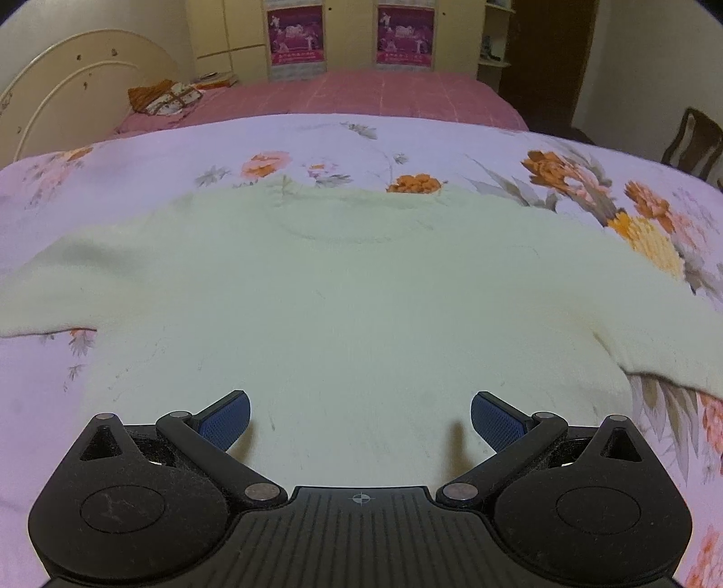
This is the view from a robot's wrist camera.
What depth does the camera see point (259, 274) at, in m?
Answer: 0.243 meters
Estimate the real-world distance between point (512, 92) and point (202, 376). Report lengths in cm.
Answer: 322.7 centimeters
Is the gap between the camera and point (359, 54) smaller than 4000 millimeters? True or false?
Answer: true
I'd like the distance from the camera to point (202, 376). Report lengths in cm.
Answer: 19.7 centimeters
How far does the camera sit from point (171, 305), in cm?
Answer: 22.5 centimeters
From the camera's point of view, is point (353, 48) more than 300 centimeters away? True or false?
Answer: false
